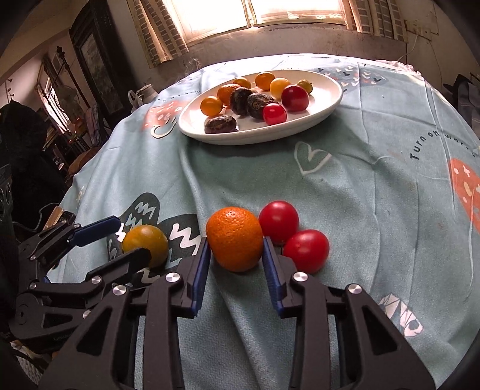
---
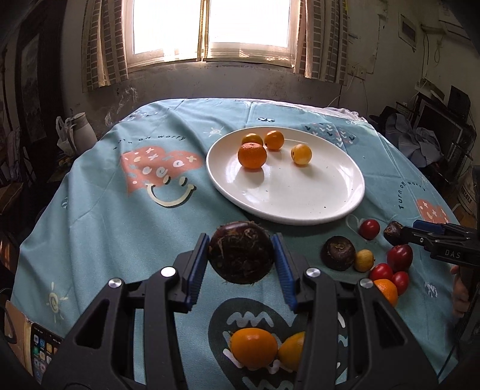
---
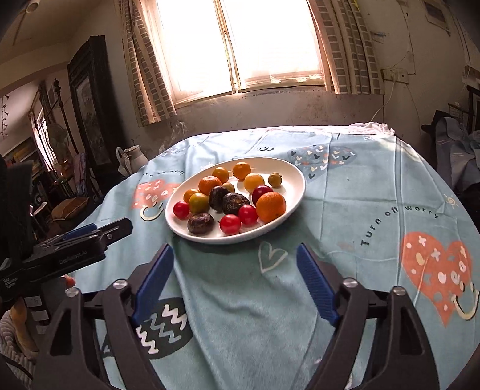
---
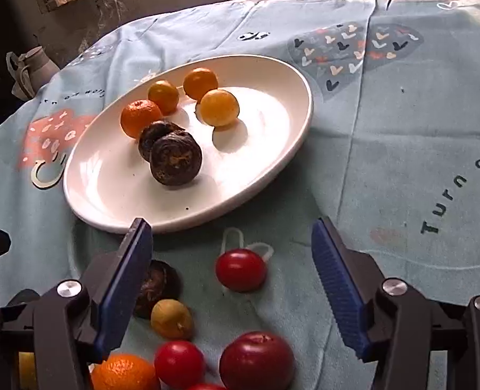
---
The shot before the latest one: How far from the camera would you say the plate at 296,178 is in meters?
0.335

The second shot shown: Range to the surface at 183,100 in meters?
0.601

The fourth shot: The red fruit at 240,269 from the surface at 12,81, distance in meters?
1.653

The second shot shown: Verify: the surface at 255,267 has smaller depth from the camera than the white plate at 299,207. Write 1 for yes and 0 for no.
1

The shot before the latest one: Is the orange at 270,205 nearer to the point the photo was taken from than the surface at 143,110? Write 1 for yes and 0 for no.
1

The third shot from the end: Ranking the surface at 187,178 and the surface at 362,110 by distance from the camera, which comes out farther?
surface at 362,110

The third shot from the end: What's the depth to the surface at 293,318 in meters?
0.138

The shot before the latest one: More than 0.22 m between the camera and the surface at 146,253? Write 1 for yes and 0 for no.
1

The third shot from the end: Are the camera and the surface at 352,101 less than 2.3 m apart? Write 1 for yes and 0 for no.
1

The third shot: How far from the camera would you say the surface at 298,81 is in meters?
0.921

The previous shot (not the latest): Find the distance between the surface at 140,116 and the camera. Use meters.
1.119

